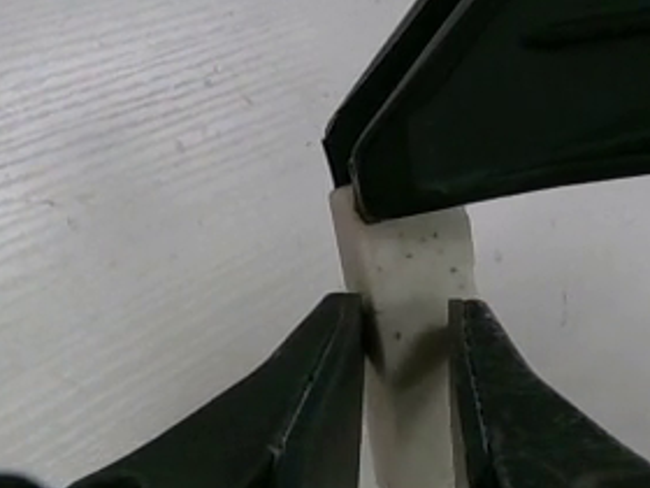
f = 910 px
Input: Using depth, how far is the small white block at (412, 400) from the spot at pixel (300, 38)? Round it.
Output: 0.20 metres.
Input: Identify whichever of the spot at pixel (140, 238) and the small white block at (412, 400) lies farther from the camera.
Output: The spot at pixel (140, 238).
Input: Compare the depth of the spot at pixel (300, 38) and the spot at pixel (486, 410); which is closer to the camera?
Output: The spot at pixel (486, 410).
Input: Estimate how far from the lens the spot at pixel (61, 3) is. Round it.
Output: 0.29 metres.
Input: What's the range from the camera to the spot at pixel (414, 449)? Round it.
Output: 0.15 metres.
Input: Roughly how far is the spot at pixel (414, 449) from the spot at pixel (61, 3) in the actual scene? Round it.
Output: 0.20 metres.
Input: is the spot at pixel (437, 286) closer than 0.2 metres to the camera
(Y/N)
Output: Y.
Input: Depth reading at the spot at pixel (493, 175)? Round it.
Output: 0.14 metres.
